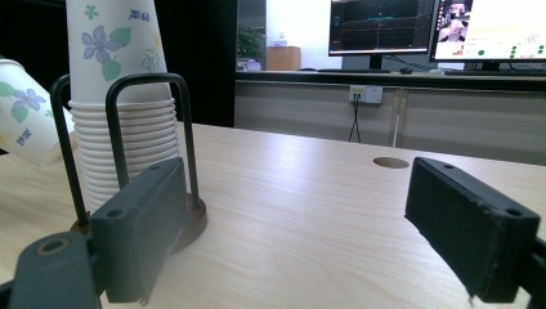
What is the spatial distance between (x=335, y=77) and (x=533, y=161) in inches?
37.67

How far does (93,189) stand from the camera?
0.652 ft

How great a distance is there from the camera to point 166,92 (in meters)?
0.207

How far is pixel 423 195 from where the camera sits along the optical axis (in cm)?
9.2

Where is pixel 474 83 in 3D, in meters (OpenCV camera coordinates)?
(0.886, -0.312, 1.218)

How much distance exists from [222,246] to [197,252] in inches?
0.74

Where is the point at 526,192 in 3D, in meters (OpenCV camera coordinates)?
(0.292, 0.044, 0.320)

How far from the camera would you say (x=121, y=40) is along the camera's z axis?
7.06 inches

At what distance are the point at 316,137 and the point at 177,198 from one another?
159.3 cm

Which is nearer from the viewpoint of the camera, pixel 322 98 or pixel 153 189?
pixel 153 189

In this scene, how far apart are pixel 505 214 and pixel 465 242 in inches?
0.57

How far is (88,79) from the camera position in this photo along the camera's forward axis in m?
0.178

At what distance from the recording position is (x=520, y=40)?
1.320m

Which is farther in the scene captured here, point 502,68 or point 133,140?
point 502,68

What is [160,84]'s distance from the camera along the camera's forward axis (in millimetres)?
200

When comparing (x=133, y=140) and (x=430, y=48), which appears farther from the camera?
(x=430, y=48)

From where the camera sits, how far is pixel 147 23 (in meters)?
0.190
